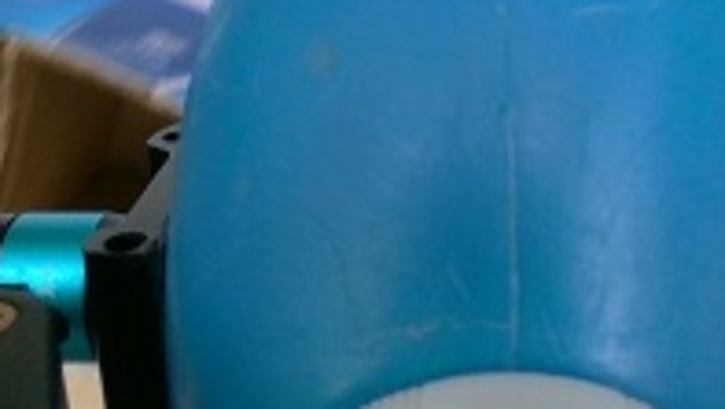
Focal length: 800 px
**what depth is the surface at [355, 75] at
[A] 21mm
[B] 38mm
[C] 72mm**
C

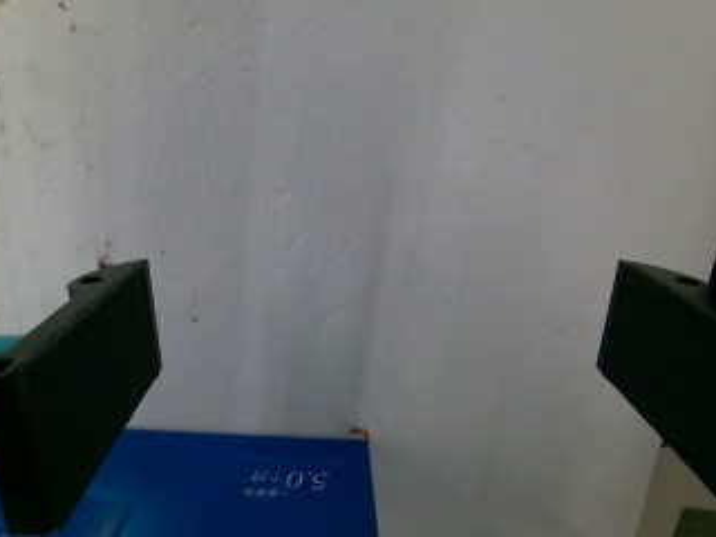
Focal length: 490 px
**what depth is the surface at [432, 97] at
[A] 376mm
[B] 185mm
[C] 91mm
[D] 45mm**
B

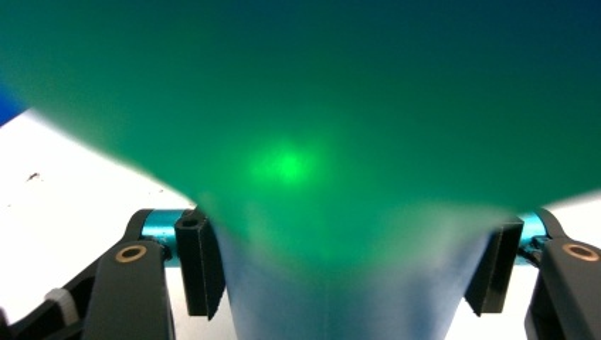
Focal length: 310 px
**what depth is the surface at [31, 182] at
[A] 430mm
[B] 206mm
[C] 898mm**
B

